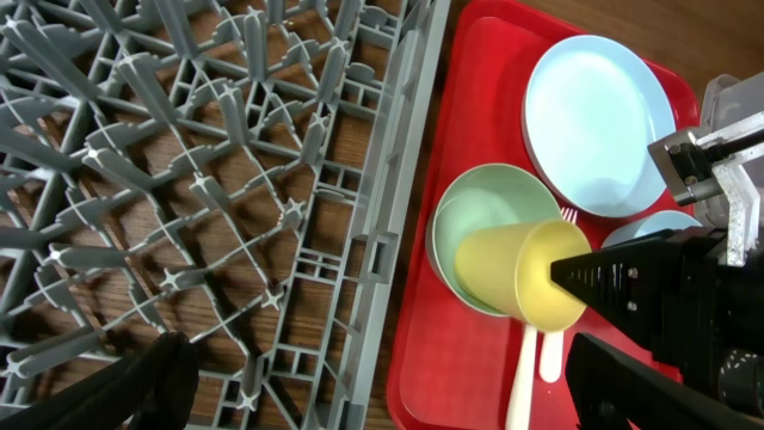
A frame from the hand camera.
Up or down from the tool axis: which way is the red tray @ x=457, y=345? down
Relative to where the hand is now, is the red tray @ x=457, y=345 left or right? right
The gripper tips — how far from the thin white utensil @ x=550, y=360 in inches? 12.1
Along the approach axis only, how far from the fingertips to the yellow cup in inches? 5.9
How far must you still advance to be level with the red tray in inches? 7.0
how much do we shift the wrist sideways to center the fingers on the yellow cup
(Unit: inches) 3.3 to the right
